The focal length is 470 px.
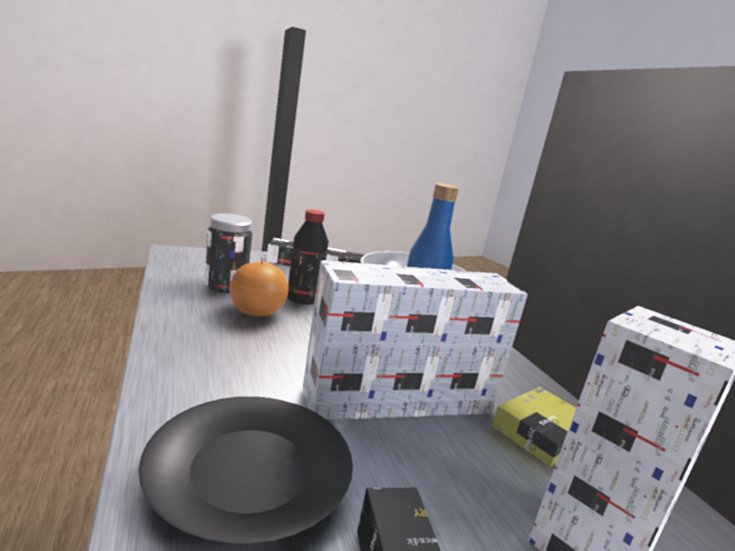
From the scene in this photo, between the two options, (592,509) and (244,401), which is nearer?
(592,509)

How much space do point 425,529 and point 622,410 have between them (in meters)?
0.15

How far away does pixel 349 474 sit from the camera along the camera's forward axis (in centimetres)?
39.3

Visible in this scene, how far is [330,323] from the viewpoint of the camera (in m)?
0.45

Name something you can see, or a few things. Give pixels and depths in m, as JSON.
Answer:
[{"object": "box", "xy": [536, 423], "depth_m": 0.493}, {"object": "bottle", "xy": [307, 258], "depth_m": 0.728}, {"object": "plate", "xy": [245, 469], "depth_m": 0.395}]

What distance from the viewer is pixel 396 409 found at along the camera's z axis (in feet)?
1.65

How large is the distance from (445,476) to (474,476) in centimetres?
2.9

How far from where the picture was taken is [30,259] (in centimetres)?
238.7

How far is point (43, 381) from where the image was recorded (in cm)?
160.0

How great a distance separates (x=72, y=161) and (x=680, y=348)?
269.7 centimetres

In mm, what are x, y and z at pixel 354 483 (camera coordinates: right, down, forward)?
(-11, 179, 407)

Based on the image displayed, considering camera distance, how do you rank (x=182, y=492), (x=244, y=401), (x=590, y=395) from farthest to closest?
(x=244, y=401), (x=182, y=492), (x=590, y=395)

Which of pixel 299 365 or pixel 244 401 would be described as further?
pixel 299 365

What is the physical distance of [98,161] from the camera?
2.40 meters

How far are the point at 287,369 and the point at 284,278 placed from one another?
15.8cm

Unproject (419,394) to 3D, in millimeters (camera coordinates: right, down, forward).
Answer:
(55, 127, 506)

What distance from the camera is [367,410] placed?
1.617 feet

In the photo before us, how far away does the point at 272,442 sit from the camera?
0.43 m
